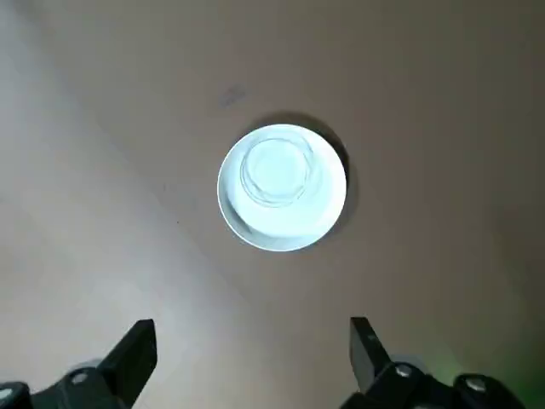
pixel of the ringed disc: <281, 188>
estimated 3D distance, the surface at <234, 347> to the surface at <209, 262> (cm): 16
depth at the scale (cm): not visible
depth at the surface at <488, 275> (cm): 54
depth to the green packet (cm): no green packet in view
